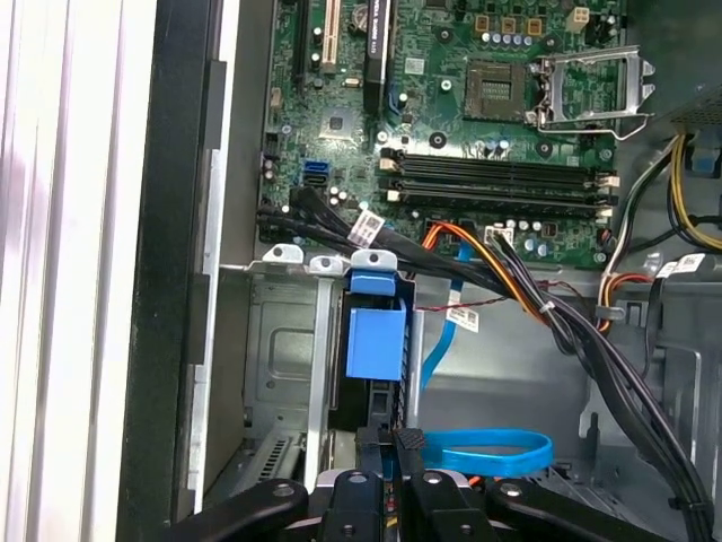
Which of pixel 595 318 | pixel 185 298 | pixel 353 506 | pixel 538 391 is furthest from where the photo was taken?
pixel 538 391

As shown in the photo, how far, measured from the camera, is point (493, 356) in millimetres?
328

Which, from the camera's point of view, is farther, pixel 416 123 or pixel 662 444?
pixel 416 123

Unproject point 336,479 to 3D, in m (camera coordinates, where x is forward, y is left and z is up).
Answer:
(0.118, 0.006, -0.053)

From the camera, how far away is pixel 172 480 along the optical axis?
151 mm

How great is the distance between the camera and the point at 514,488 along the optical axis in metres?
0.110

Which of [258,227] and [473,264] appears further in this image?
[258,227]

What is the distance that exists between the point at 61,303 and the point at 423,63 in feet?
1.034

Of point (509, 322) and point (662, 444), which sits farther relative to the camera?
point (509, 322)

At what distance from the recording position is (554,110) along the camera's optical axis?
305mm

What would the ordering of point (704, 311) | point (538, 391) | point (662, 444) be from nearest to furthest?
point (662, 444), point (704, 311), point (538, 391)

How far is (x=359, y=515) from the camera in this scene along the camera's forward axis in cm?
9.7

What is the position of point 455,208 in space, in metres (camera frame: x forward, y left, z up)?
(0.305, -0.066, 0.047)

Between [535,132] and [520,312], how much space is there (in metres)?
0.128

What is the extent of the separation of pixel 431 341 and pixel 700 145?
0.237 m

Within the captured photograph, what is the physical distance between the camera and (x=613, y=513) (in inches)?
10.56

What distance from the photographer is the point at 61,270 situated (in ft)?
1.076

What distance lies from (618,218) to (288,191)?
9.22 inches

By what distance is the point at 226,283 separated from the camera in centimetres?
24.7

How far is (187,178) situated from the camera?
152 millimetres

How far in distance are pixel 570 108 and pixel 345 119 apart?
0.157m

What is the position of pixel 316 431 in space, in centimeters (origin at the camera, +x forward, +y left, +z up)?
(17.1, 1.6, -5.9)

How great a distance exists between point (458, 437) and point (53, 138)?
0.350 meters
